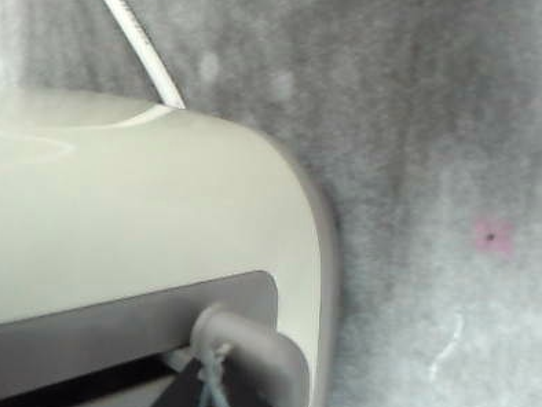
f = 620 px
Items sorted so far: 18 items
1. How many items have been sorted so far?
So far, 18 items have been sorted.
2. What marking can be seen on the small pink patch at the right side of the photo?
The pink patch has a small dark dot in its middle.
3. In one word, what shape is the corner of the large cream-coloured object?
Rounded
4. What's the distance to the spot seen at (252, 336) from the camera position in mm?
131 mm.
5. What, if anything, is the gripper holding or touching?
Can't tell; no gripper is clearly visible
